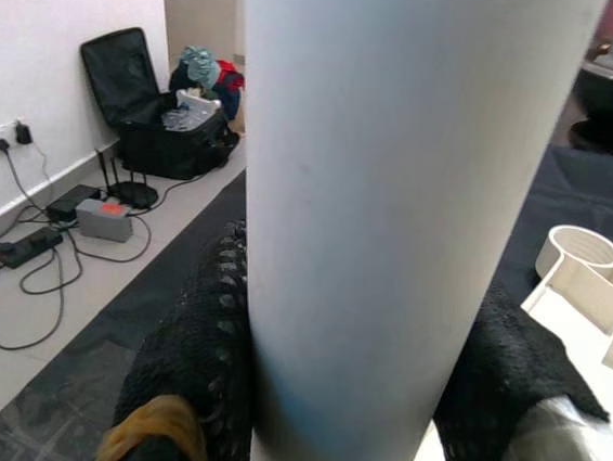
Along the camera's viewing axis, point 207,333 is 6.1 centimeters out.
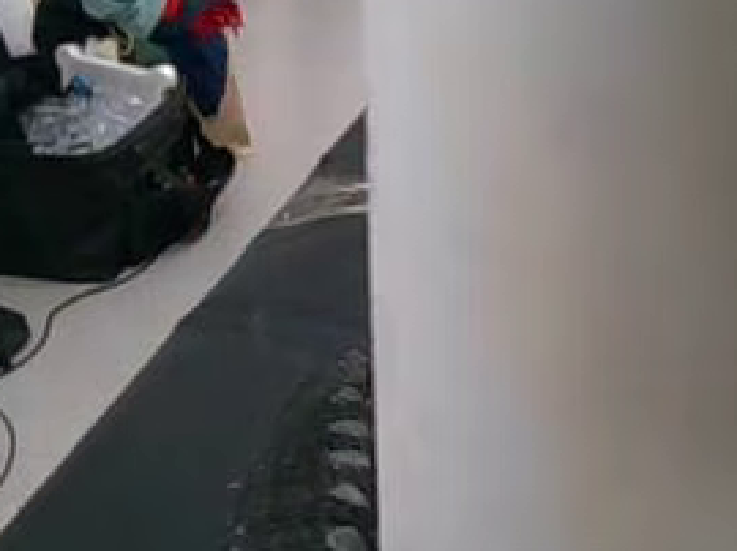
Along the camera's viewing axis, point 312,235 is 44.2 centimeters out.
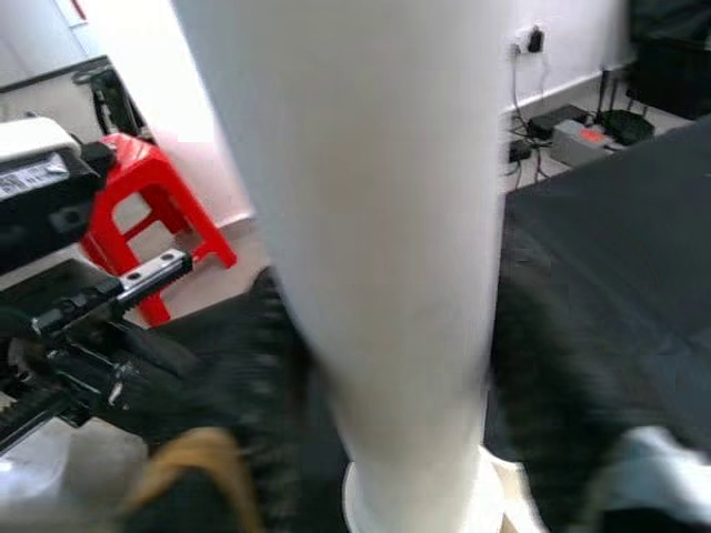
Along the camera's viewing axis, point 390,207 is 5.5 centimeters out.
